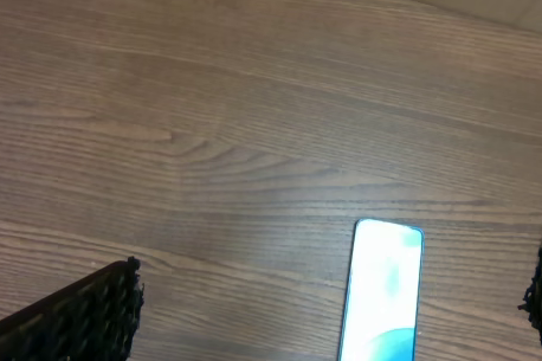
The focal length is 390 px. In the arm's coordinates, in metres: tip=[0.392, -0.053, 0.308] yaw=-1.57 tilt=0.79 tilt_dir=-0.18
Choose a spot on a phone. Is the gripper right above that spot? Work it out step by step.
Phone: pixel (379, 324)
Going straight down, the gripper lands at: (267, 277)
Offset right in the picture ≈ 0.115 m
Offset up in the picture ≈ -0.044 m
Picture right, in the arm's axes = (cos(yaw), sin(yaw)) = (cos(-1.57), sin(-1.57)) = (0.001, -1.000)
Picture up, in the arm's axes = (-sin(yaw), cos(yaw)) = (1.000, 0.001)
Move = offset right × picture right + offset up × picture up = 0.115 × (0.001, -1.000) + (-0.044) × (1.000, 0.001) = (-0.044, -0.115) m
New position = tip + move = (0.392, -0.053) + (-0.044, -0.115) = (0.348, -0.168) m
Length of the move = √((-0.044)² + (-0.115)²) = 0.123 m
Lined up (within 0.02 m)? 0.123 ≥ 0.02, so no
